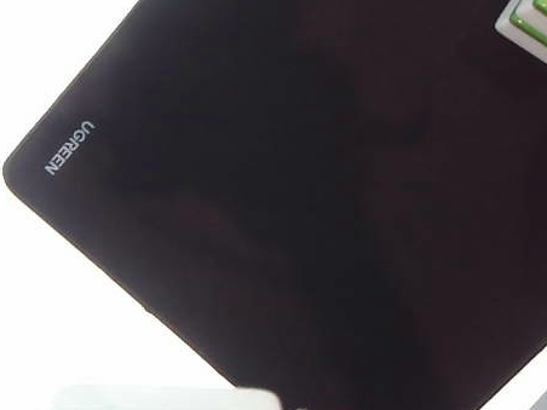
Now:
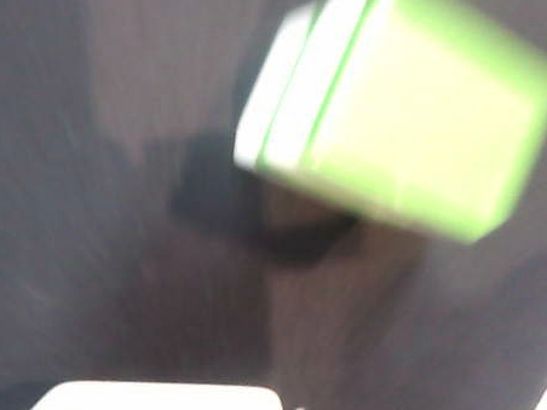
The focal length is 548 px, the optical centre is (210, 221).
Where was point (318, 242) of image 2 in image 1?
[531, 87]
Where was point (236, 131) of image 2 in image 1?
[496, 21]
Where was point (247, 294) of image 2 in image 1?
[486, 105]
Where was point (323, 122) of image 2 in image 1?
out of view
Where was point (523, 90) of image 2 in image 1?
out of view
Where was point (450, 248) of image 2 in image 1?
out of view
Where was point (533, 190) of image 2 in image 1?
out of view
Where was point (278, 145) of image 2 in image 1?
[520, 10]
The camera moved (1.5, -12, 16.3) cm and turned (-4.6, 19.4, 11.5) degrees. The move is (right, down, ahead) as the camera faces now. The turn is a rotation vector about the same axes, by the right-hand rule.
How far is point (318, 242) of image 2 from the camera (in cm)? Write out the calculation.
Same point in image 1: (531, 87)
Lens distortion: small
Corrected for the turn = (531, 87) rotated by (4.6, -19.4, -11.5) degrees = (289, 19)
Parallax in y = 19 - 242 = -223 px
Pixels from centre = 19 - 221 = -202 px
Depth = (focal length * move down - pixels from centre * move ahead) / parallax = (548 * (-12) - (-202) * 16.3) / (-223) = (-6576 - (-3292.6)) / (-223) = -3283.4 / (-223) = 14.7 cm
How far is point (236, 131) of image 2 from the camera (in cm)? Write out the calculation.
Same point in image 1: (496, 21)
Lens distortion: small
Corrected for the turn = (496, 21) rotated by (4.6, -19.4, -11.5) degrees = (250, -41)
Parallax in y = -41 - 131 = -172 px
Pixels from centre = -41 - 221 = -262 px
Depth = (focal length * move down - pixels from centre * move ahead) / parallax = (548 * (-12) - (-262) * 16.3) / (-172) = (-6576 - (-4270.6)) / (-172) = -2305.4 / (-172) = 13.4 cm
